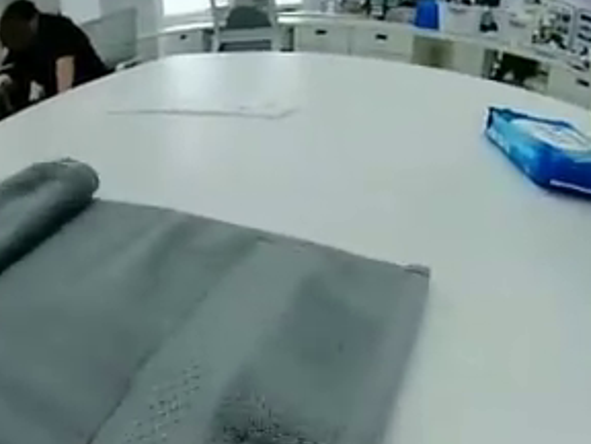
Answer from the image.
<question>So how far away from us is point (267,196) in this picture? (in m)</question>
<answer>0.310 meters</answer>
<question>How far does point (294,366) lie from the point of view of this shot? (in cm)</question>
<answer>15.3 centimeters</answer>
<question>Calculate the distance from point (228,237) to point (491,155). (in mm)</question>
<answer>303 millimeters</answer>
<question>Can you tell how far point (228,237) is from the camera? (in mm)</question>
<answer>239 millimeters</answer>
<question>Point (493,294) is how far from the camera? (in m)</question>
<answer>0.210 meters</answer>
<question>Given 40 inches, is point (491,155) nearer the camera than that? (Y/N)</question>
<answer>Y</answer>
